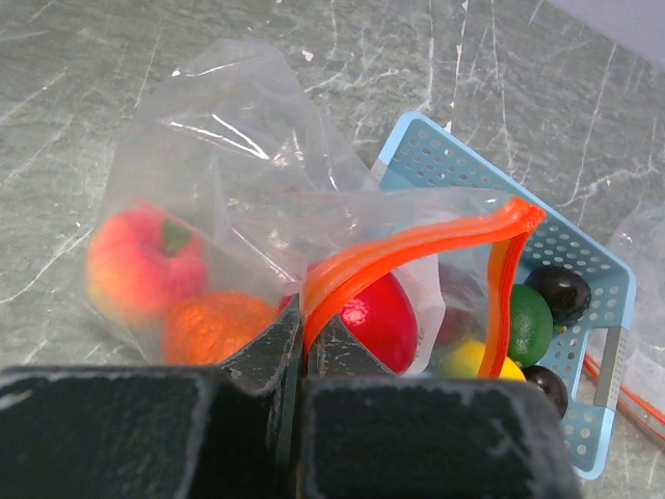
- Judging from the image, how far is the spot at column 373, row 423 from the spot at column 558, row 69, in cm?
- It comes to 67.6 cm.
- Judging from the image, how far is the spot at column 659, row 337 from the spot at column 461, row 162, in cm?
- It comes to 37.3 cm.
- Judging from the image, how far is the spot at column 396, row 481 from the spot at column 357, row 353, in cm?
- It comes to 7.1 cm.
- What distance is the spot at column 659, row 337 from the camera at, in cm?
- The camera is 50.9 cm from the spot at column 659, row 337.
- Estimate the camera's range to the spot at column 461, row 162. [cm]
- About 38.1 cm.
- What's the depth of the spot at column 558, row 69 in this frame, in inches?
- 22.3 in, roughly.
